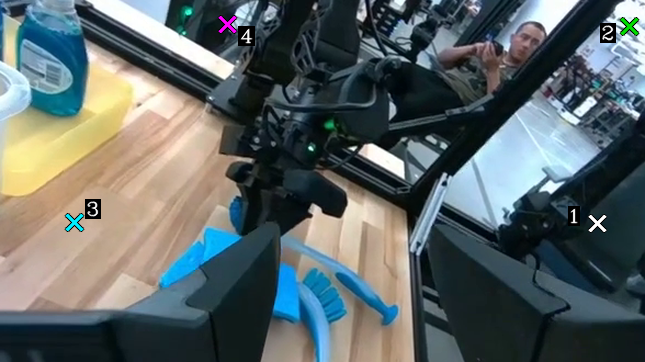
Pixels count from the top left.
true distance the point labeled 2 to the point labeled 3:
6.23m
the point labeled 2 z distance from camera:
4.47m
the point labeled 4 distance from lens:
2.12m
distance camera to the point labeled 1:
1.90m
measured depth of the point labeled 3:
0.38m
